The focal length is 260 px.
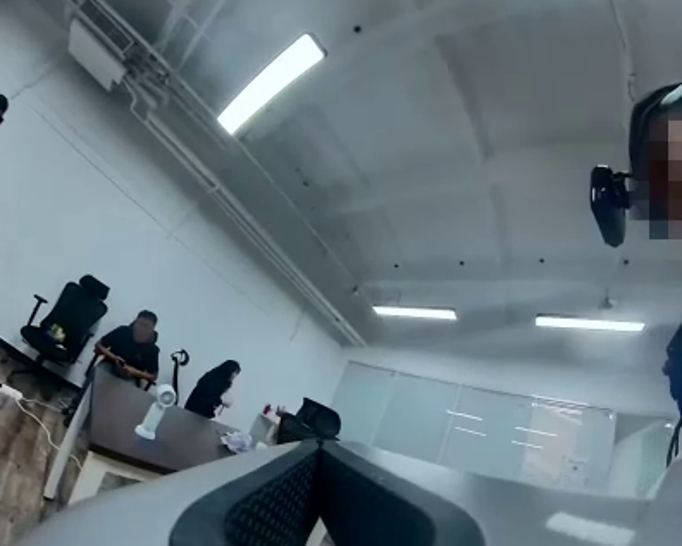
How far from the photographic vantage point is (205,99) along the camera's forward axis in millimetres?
2727

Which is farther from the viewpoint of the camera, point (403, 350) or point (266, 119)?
point (403, 350)

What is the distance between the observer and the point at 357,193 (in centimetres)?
360.1

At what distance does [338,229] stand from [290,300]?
1419 millimetres

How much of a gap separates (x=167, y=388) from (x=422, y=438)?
12.386 feet

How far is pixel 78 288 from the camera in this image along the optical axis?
1887 millimetres

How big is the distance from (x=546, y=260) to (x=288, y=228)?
3.702 meters

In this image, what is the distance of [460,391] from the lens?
11.586 ft

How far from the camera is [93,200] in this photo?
2136 millimetres

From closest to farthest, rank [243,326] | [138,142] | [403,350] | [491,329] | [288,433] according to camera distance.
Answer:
[288,433] → [138,142] → [243,326] → [491,329] → [403,350]

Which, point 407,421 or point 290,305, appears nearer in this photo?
point 407,421

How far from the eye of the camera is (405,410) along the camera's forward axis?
3.723 m

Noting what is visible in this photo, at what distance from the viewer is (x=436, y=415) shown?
3436 mm

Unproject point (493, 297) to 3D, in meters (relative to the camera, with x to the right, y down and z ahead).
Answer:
(2.431, 0.323, 3.878)

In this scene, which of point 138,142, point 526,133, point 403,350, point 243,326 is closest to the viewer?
point 526,133

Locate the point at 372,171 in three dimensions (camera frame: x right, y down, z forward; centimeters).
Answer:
(40.6, -128.0, 324.5)

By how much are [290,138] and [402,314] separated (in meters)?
2.848

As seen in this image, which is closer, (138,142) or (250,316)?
(138,142)

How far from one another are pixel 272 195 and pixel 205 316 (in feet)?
6.477

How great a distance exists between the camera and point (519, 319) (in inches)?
153.64

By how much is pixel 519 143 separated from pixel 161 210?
3978 millimetres

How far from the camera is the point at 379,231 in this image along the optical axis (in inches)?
156.41

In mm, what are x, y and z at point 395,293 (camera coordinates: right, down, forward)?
(1034, 379, 4917)
